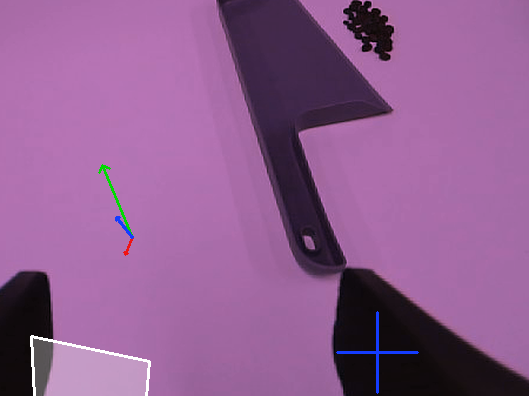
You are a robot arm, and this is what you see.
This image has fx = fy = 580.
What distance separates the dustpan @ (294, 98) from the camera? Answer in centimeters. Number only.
51.5
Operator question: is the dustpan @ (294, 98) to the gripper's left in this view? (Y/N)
N
